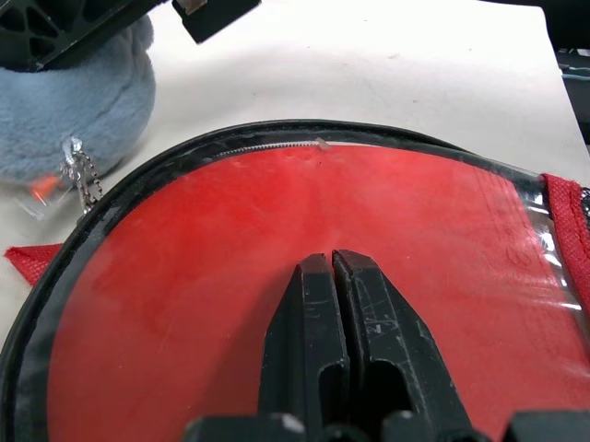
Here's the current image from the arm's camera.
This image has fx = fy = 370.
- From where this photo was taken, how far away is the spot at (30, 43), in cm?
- Its depth is about 11.1 cm.
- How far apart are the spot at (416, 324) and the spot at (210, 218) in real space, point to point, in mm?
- ~77 mm
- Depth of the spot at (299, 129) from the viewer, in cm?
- Roughly 15.2 cm.
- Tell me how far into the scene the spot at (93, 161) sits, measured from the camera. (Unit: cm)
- Depth: 14.6 cm.
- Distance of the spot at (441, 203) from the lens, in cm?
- It's 12.9 cm away.
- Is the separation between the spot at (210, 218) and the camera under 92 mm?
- nope
